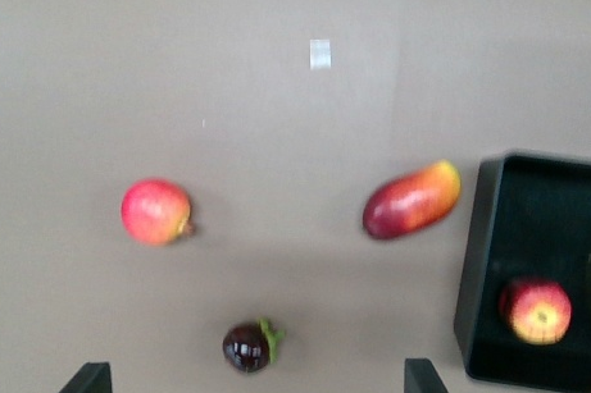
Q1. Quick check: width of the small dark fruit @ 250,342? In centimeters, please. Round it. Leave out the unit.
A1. 6

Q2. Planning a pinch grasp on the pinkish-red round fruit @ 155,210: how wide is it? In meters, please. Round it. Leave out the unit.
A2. 0.07

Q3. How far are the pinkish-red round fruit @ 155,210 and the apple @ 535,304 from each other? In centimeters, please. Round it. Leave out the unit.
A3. 43

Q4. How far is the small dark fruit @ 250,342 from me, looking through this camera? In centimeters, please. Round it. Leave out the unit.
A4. 57

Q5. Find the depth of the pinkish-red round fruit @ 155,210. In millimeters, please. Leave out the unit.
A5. 553

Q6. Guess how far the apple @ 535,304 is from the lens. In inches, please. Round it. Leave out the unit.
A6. 21

